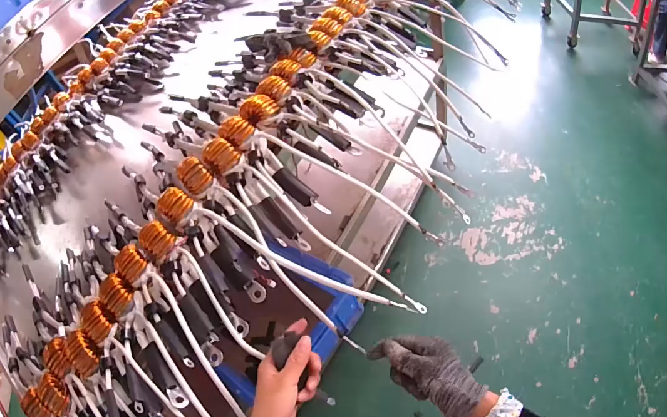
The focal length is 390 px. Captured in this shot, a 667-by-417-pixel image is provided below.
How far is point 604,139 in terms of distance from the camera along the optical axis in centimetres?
160.5

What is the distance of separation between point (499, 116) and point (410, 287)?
3.517 ft

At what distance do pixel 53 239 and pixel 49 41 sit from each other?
57.9 cm

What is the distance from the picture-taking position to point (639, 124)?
1.615m

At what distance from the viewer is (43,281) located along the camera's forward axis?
0.604m

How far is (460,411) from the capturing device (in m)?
0.339

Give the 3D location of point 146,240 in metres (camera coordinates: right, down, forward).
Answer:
(-0.251, 0.042, 0.475)

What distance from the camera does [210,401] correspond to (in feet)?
1.267

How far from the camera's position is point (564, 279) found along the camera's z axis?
1307 millimetres

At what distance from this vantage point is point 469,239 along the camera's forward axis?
4.878 ft

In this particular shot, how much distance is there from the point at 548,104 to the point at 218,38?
1.776 m

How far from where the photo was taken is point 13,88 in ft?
0.742

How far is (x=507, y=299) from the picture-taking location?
132.1cm

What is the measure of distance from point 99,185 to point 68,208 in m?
0.108

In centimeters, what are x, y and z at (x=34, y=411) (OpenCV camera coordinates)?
(-40.6, 28.2, 35.7)

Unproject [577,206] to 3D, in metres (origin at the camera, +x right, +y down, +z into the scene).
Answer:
(1.090, -0.023, 1.465)
